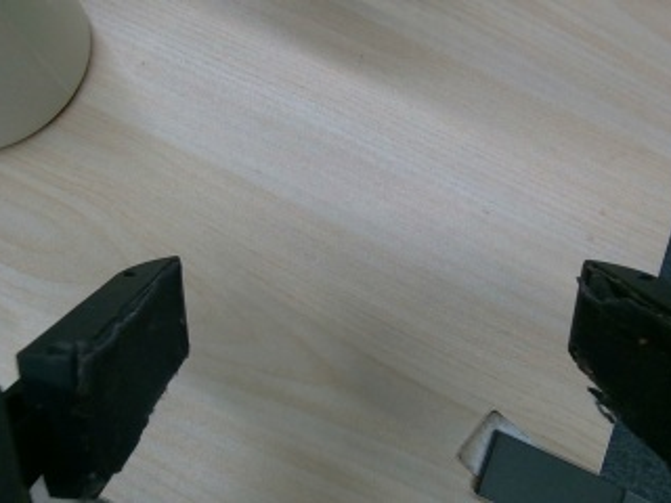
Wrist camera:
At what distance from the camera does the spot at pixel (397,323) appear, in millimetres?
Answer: I'd estimate 153 mm.
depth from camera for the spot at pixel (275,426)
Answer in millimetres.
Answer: About 143 mm from the camera.
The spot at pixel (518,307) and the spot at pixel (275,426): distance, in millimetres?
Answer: They're about 91 mm apart.
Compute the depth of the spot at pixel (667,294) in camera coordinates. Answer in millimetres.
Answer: About 76 mm.
